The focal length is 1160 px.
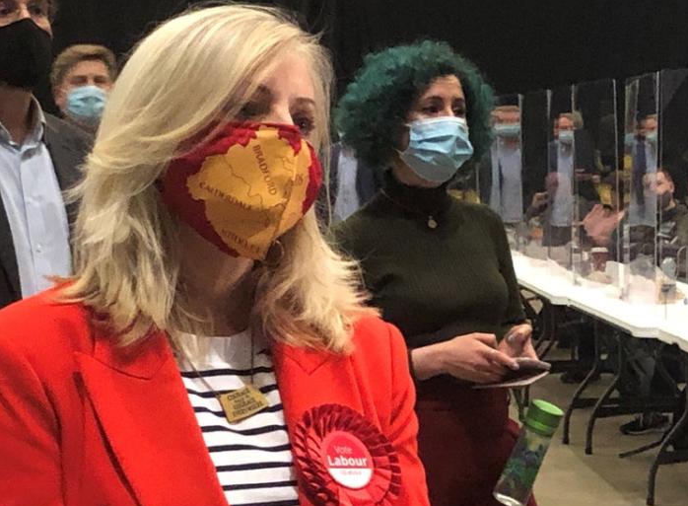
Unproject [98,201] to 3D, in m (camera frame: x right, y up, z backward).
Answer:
(-0.30, 0.06, -1.42)

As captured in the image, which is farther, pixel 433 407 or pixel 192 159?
pixel 433 407

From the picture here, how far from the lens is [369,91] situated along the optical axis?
8.98ft

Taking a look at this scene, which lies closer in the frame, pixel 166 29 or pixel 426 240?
pixel 166 29

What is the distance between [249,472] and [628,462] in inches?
187

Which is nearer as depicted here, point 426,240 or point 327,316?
point 327,316

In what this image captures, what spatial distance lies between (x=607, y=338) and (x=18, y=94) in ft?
16.9

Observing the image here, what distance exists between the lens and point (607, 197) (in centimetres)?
638

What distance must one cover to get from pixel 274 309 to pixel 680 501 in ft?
13.3

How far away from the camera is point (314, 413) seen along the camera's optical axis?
1.40 m

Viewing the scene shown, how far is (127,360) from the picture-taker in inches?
52.6

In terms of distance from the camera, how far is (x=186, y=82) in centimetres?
135

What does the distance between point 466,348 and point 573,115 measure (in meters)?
4.66

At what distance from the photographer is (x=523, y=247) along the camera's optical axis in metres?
7.81

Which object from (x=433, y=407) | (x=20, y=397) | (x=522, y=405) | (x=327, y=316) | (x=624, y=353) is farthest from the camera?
(x=624, y=353)

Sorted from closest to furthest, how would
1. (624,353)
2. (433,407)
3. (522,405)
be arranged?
(433,407)
(522,405)
(624,353)

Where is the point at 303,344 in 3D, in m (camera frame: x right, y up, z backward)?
(-0.05, -0.12, -1.46)

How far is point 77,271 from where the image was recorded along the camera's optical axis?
57.2 inches

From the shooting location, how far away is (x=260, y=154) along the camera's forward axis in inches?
55.3

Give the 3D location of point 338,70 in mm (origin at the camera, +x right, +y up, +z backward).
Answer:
(-34, 1168, -7448)

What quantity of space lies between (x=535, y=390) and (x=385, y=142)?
5.23 meters

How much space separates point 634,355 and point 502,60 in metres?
3.13

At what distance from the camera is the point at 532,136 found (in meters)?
7.89
